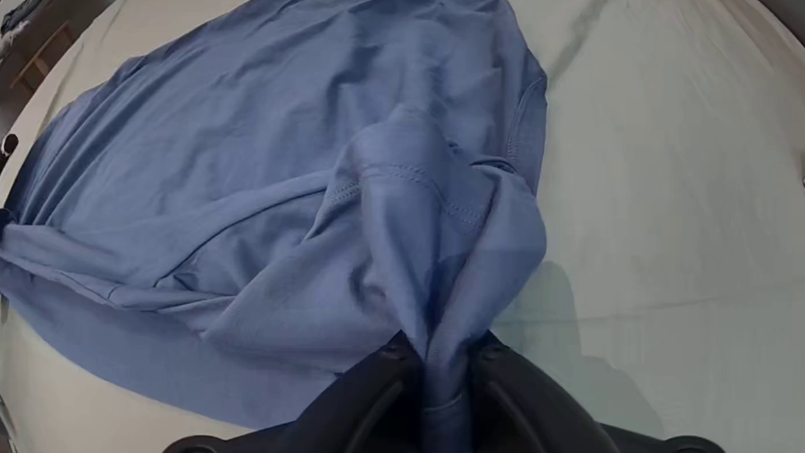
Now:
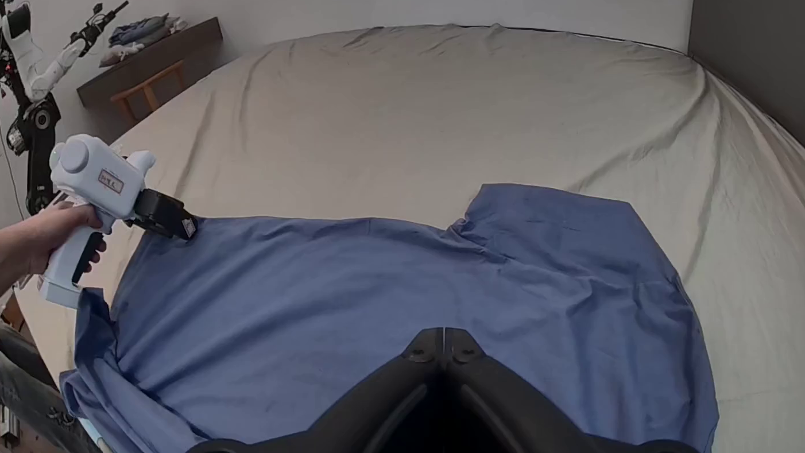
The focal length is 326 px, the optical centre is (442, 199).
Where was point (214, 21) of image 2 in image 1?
out of view
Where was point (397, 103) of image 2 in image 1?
out of view
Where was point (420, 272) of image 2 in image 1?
[162, 144]
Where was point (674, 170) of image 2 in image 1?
out of view
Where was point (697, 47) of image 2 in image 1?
out of view
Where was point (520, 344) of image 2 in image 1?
[228, 212]
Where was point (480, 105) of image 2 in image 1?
out of view
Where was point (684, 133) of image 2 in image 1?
out of view
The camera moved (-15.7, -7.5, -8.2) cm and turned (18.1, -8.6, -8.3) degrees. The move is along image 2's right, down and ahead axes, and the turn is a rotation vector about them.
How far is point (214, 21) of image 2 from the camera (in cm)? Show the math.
In image 1: out of view, so can't triangulate
Depth ≈ 131.5 cm
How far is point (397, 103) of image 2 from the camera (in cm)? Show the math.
In image 1: out of view, so can't triangulate
Depth ≈ 62.6 cm
